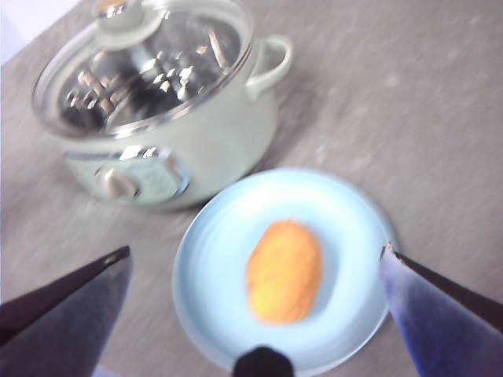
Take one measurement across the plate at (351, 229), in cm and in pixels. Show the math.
Physical size ≈ 17.5 cm
Opposite edges: (277, 349), (291, 169)
Size in the image = √((291 − 277)² + (349 − 169)²) = 181 px
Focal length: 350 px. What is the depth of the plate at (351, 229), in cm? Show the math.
Depth = focal length × physical size / size in the image = 350 × 17.5 / 181 = 33.8 cm
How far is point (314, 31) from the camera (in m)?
0.562
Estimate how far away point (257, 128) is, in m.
0.371
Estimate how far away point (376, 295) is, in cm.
29.8
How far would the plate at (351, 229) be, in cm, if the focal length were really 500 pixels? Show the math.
Depth = focal length × physical size / size in the image = 500 × 17.5 / 181 = 48.3 cm
